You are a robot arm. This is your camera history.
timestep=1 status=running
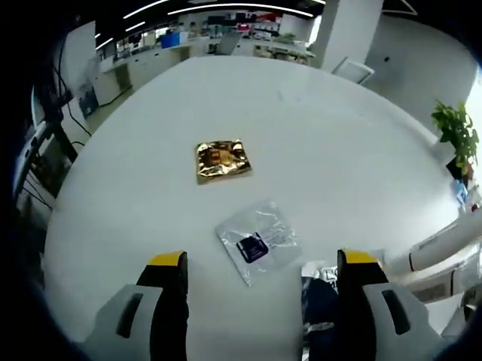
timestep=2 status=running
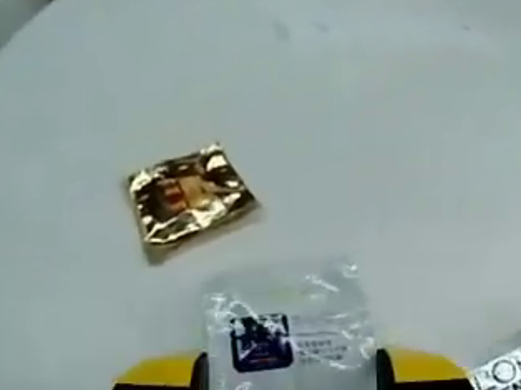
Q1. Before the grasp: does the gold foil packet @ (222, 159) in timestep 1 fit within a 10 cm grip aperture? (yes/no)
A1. Yes

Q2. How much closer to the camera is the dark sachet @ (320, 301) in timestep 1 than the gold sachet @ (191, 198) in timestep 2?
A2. 8.1 cm

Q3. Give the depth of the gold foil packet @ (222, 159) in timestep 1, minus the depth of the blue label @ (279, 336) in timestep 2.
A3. 4.9 cm

